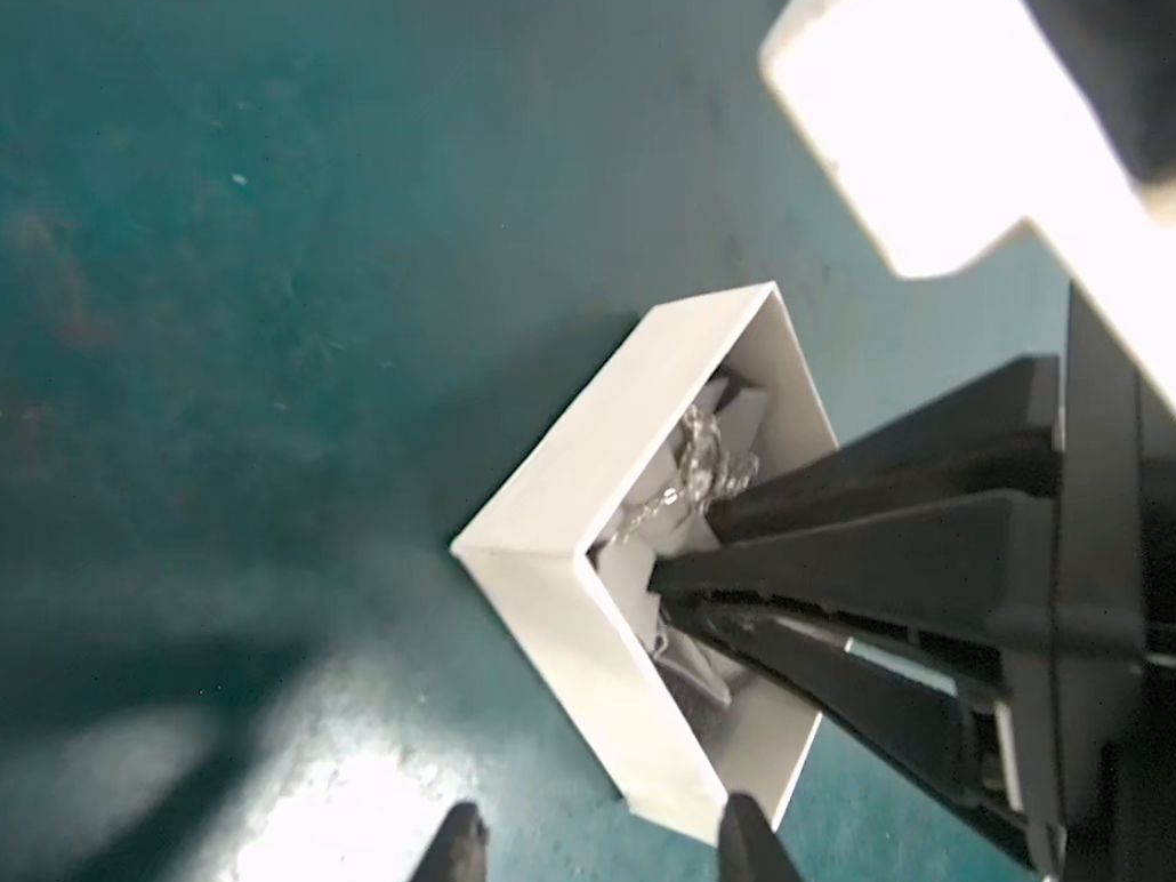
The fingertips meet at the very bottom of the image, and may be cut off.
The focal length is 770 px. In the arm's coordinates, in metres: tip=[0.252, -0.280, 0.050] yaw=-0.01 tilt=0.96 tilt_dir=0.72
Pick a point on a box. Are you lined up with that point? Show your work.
Box: at (524, 543)
Going straight down, the gripper lands at: (412, 774)
Gap right in the picture ~ 0.008 m
Gap up in the picture ~ 0.035 m
Picture right, in the arm's axes = (cos(yaw), sin(yaw)) = (cos(-0.01), sin(-0.01)) = (1.000, -0.010)
Picture up, in the arm's axes = (-sin(yaw), cos(yaw)) = (0.010, 1.000)
Move = gap right * picture right + gap up * picture up = 0.008 * (1.000, -0.010) + 0.035 * (0.010, 1.000) = (0.008, 0.035) m
Target = tip + move = (0.252, -0.280) + (0.008, 0.035) = (0.260, -0.245) m
Length of the move = sqrt(0.008**2 + 0.035**2) = 0.036 m
Lined up (within 0.02 m)? 0.036 >= 0.02, so no
